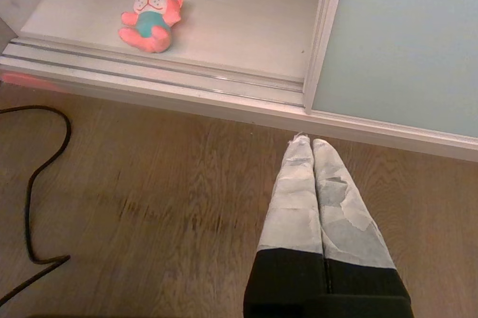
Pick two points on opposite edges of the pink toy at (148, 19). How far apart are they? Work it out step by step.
True size ≈ 12.1 cm
Opposite edges: (125, 11), (171, 27)
Size in pixels = sqrt((171 - 125)^2 + (27 - 11)^2) = 49 px
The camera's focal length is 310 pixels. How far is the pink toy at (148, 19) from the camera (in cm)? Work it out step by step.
Distance from the camera = focal length * true size / size in pixels = 310 * 12.1 / 49 = 76.6 cm
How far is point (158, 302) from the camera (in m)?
0.644
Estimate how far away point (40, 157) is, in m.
0.747
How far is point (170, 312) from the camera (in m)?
0.633
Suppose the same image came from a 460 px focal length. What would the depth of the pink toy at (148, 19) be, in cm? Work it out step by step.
Distance from the camera = focal length * true size / size in pixels = 460 * 12.1 / 49 = 113.6 cm
